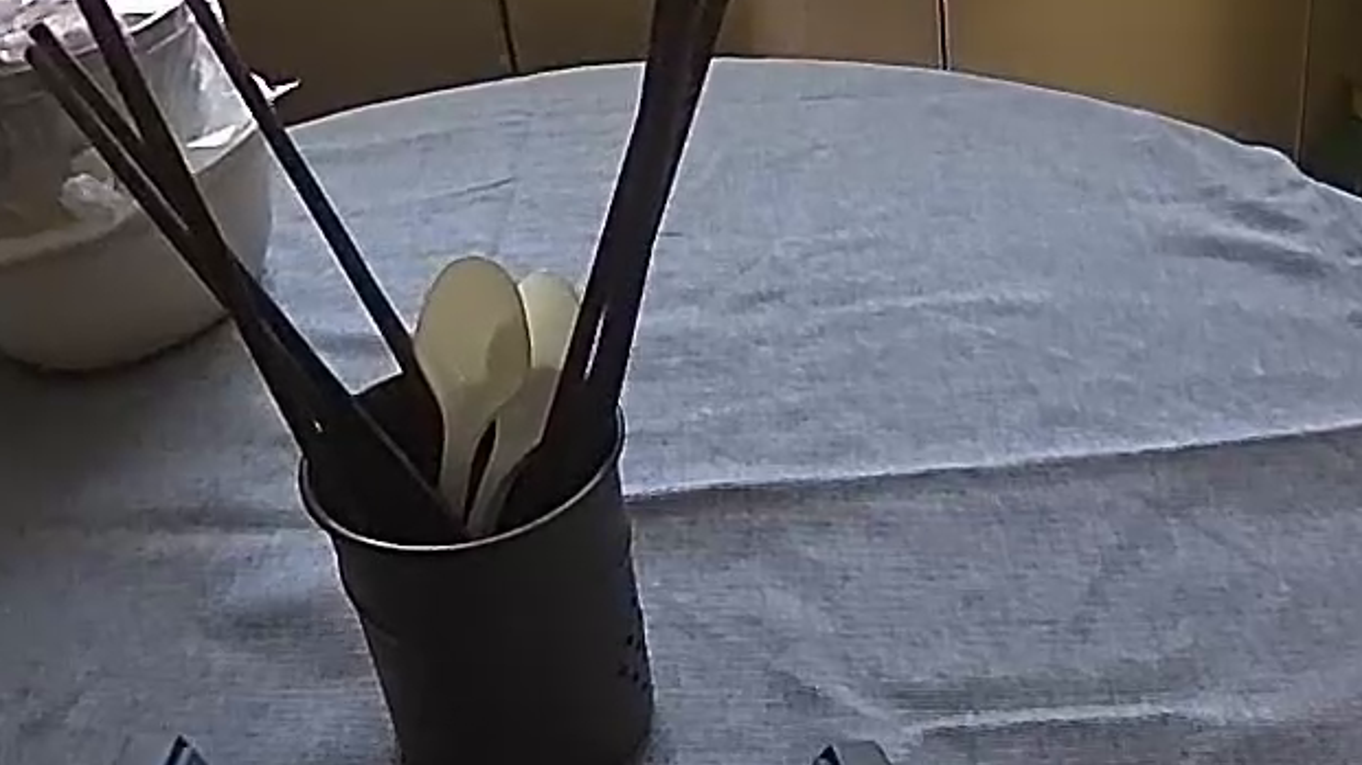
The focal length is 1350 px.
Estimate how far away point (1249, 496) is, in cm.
39.8
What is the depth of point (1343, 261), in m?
0.492
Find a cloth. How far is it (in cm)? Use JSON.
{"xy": [1058, 450], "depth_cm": 43.8}
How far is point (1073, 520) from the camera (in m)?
0.410
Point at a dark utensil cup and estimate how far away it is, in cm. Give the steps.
Pixel: (509, 647)
Endpoints: (366, 645), (638, 611)
Apparent size = sqrt((638 - 366)^2 + (645 - 611)^2) = 274 px
True size ≈ 7.0 cm
Depth = focal length * true size / apparent size = 1350 * 7.0 / 274 = 34.5 cm
